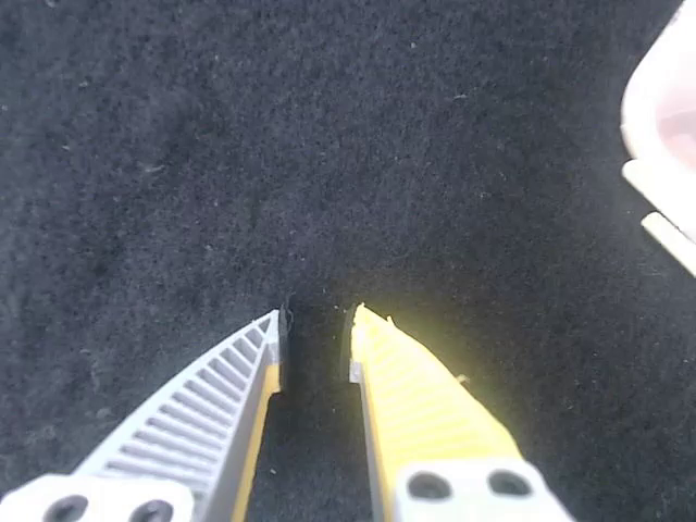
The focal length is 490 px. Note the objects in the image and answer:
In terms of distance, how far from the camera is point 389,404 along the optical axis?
0.299 feet

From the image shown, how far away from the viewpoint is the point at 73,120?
4.56 inches

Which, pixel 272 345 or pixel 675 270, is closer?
pixel 272 345

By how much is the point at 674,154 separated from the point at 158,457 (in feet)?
0.46

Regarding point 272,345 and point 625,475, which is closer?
point 272,345

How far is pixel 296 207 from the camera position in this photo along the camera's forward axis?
0.12 m

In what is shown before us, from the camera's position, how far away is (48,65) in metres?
0.12

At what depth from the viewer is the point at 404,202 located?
0.13 metres

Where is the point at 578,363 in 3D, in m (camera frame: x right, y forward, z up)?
(0.065, 0.133, -0.029)

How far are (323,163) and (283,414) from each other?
64 mm

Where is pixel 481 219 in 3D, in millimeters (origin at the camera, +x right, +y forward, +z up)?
(38, 128, 9)

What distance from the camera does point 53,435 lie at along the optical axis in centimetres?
11.8

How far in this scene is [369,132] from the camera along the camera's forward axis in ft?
0.41

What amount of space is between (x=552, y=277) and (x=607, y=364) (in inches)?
1.12

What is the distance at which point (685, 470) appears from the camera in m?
0.14

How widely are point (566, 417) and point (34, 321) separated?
136 millimetres

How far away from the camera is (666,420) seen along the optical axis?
13.7 centimetres

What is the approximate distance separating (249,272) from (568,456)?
3.87 inches

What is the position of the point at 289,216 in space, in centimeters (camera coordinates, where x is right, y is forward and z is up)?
(-1.1, 12.2, 0.9)

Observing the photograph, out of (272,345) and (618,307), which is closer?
(272,345)
